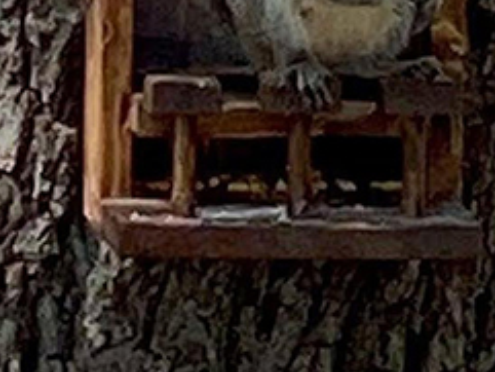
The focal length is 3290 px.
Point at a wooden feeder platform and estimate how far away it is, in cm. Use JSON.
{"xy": [298, 214], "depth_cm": 204.5}
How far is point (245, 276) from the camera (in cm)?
210.1
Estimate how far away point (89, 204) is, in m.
2.101
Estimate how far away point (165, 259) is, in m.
2.091
